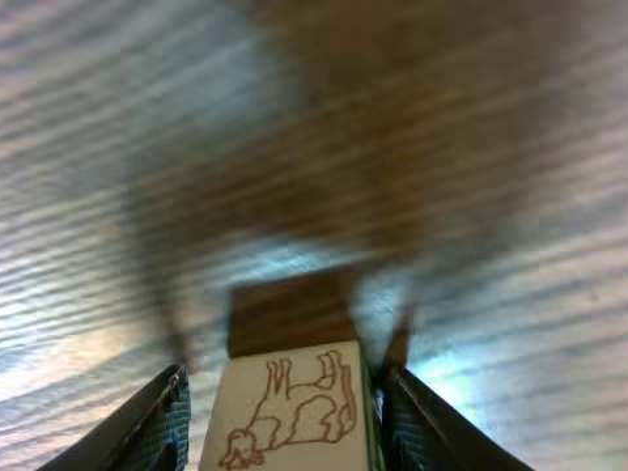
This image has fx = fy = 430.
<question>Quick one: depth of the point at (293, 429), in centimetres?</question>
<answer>7.7</answer>
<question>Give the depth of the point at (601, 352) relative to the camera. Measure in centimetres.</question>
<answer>8.9</answer>
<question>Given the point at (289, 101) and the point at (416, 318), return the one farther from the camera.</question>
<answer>point at (416, 318)</answer>
